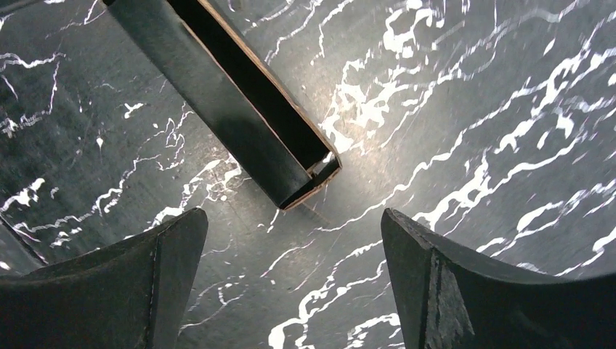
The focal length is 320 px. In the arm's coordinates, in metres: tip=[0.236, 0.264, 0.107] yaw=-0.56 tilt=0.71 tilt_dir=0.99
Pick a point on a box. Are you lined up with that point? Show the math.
Box: pixel (182, 32)
Going straight down, the gripper lands at: (292, 207)
Offset right in the image ≈ -0.050 m
Offset up in the image ≈ 0.085 m
Image right, in the arm's axes = (cos(yaw), sin(yaw)) = (cos(-0.56), sin(-0.56)) = (0.847, -0.531)
Image up, in the arm's axes = (-sin(yaw), cos(yaw)) = (0.531, 0.847)
Move = offset right × image right + offset up × image up = -0.050 × (0.847, -0.531) + 0.085 × (0.531, 0.847) = (0.003, 0.099) m
Target = tip + move = (0.236, 0.264) + (0.003, 0.099) = (0.239, 0.363) m
Distance to move = √(0.003² + 0.099²) = 0.099 m
Lined up (within 0.02 m)? 0.099 ≥ 0.02, so no
